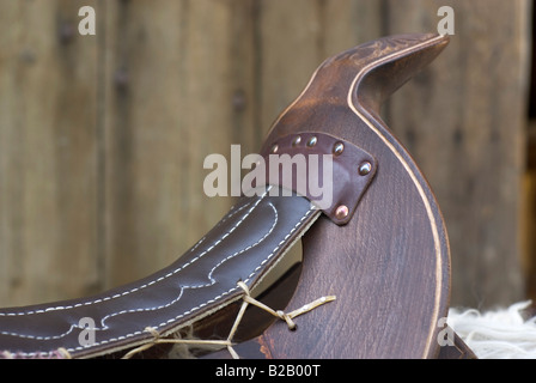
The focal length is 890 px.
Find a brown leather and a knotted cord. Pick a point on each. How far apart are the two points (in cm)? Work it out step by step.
Brown leather: pixel (315, 180), depth ≈ 62.6 cm
Knotted cord: pixel (235, 327), depth ≈ 58.4 cm
Offset across the image ≈ 11.2 cm
Depth offset = 62.6 - 58.4 = 4.2 cm
Straight-line distance = √(offset across the image² + depth offset²) = √(11.2² + 4.2²) = 12.0 cm
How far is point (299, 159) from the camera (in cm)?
64.1
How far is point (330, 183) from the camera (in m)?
0.619
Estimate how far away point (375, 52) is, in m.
0.684
